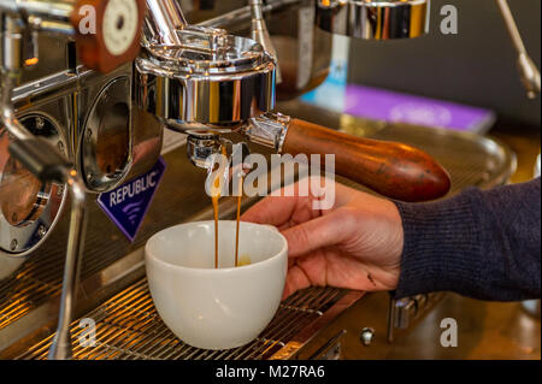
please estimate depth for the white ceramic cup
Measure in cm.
79.6
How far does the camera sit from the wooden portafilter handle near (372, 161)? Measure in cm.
81.5
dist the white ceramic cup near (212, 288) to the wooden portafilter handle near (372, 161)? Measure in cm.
13.1
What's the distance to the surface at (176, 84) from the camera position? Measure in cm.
74.1
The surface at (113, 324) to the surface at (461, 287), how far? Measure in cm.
29.9
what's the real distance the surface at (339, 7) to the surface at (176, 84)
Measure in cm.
29.7
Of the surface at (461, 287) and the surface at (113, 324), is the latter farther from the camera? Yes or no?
no
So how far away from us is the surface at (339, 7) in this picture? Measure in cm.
100.4
